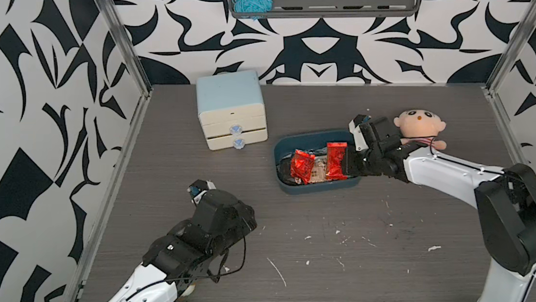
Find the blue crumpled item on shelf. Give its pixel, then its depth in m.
(254, 2), 0.920 m
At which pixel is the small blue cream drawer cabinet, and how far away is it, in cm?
(230, 108), 96.7 cm
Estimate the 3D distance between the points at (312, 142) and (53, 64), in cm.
64.2
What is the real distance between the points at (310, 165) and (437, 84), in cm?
60.7
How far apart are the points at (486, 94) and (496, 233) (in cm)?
84.7
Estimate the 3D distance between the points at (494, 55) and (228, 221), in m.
0.998
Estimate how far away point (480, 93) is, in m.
1.228
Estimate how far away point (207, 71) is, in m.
1.219
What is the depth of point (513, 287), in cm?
55.7
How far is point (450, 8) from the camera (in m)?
1.053
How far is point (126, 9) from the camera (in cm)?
103.6
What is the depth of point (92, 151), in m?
0.988
